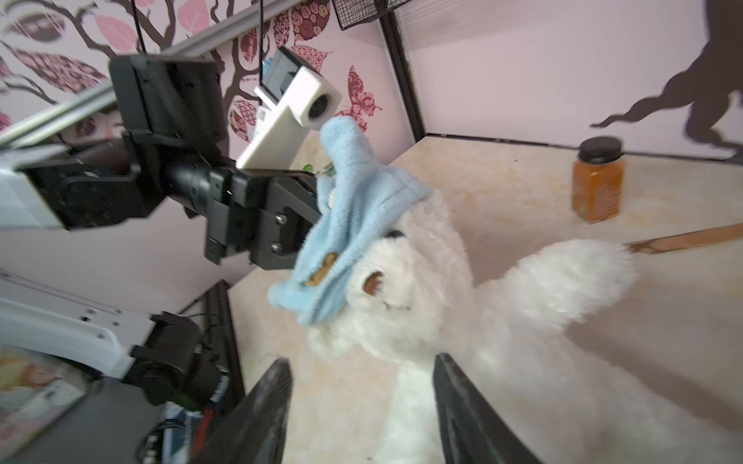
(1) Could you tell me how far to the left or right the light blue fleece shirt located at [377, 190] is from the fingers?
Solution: Right: 1.3 cm.
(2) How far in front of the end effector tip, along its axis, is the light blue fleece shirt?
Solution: 9.5 cm.
